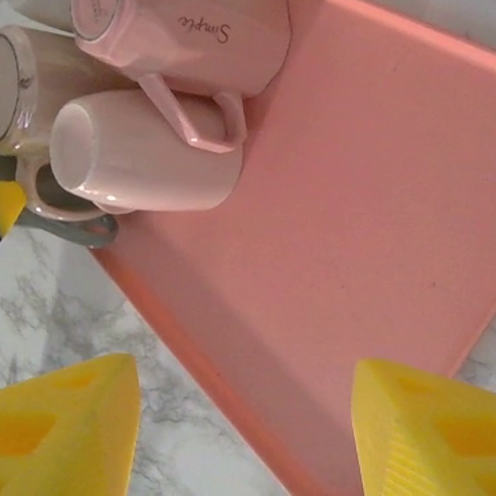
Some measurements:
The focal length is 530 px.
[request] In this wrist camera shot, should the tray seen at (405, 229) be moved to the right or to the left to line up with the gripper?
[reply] left
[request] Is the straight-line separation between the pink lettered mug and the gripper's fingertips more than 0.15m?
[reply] Yes
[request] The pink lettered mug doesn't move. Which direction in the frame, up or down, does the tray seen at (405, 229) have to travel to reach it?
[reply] up
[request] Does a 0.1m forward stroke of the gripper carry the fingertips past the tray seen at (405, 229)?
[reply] No
